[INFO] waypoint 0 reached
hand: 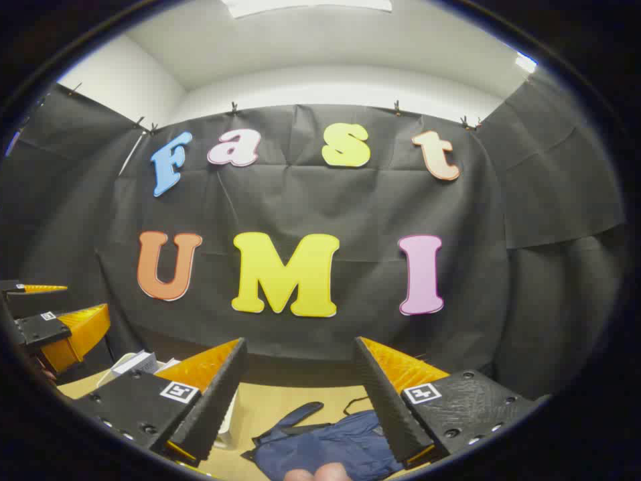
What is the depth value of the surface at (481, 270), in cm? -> 62
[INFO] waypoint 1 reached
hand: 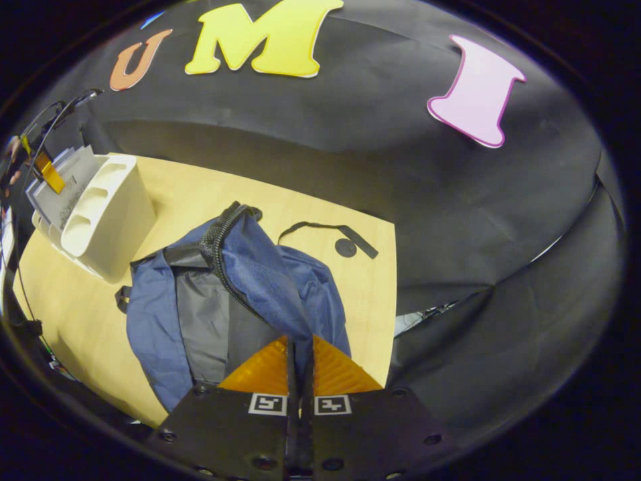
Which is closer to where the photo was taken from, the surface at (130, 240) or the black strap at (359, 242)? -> surface at (130, 240)
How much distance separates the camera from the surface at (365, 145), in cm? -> 41
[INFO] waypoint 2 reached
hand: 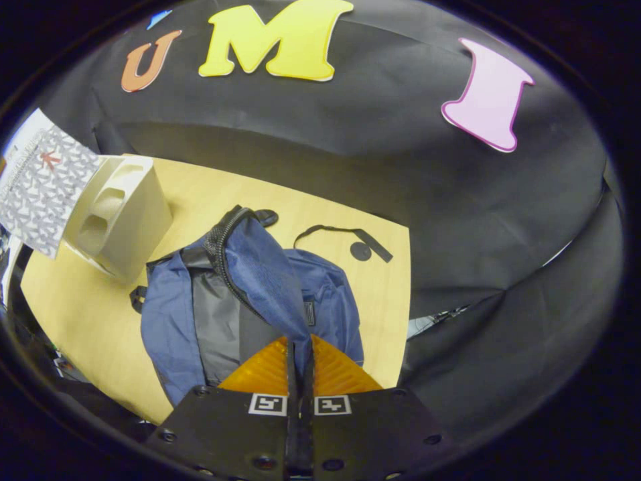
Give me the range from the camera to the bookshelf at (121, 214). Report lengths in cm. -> 27
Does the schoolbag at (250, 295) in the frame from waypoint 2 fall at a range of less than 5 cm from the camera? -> no
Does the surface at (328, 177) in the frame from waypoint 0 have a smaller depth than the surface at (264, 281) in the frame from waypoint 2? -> no
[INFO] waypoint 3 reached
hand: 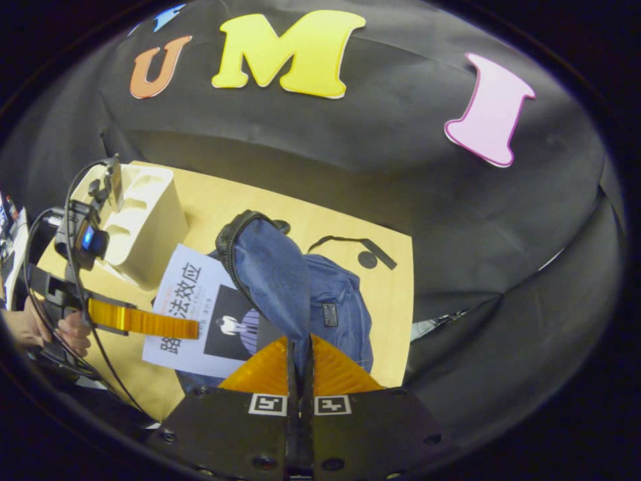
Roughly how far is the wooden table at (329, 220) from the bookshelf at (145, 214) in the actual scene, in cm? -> 47
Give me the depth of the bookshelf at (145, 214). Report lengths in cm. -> 31
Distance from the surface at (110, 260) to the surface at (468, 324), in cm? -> 111
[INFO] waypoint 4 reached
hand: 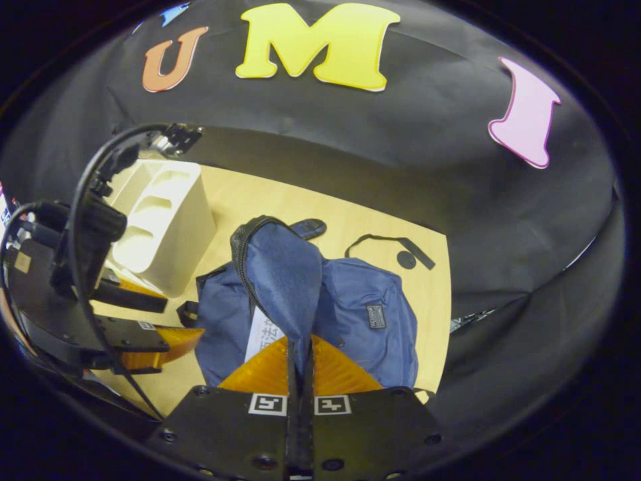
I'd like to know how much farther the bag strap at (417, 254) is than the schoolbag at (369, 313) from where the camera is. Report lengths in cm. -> 17
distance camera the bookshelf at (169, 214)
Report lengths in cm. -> 30
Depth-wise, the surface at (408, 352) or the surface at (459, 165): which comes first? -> surface at (408, 352)
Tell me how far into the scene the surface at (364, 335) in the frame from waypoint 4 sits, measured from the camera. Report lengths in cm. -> 34
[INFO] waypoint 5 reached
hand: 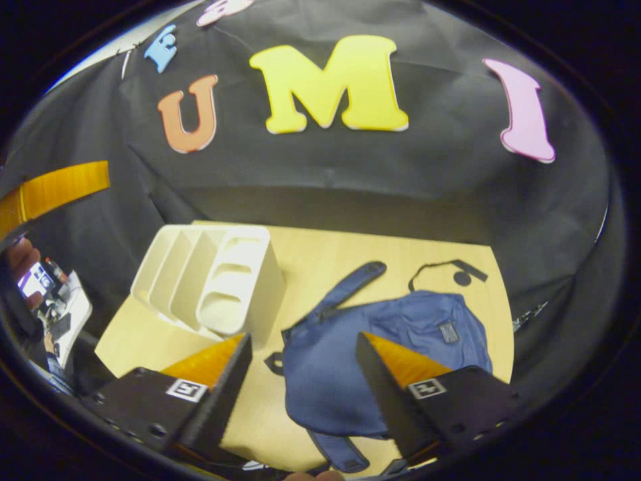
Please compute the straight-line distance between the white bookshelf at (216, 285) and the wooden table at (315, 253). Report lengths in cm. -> 33
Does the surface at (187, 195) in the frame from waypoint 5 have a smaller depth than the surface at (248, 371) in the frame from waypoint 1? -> no
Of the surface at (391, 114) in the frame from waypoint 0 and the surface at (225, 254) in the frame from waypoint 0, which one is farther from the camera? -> surface at (391, 114) in the frame from waypoint 0
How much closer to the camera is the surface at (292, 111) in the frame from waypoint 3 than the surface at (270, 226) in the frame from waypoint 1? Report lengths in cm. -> 11
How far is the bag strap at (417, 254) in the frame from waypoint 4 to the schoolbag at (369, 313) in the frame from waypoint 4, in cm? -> 27
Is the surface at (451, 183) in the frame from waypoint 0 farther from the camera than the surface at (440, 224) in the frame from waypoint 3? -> yes
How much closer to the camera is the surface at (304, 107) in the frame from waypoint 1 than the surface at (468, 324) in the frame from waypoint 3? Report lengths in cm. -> 30
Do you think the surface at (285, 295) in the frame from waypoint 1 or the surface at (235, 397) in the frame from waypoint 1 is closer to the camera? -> surface at (235, 397) in the frame from waypoint 1
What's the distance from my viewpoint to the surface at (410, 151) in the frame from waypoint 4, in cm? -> 41
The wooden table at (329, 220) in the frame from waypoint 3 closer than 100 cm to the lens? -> yes
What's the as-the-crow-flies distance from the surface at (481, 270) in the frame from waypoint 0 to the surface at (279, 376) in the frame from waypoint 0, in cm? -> 83
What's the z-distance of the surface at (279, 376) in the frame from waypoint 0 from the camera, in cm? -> 62
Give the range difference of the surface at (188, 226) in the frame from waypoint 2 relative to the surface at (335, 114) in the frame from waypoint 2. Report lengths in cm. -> 10
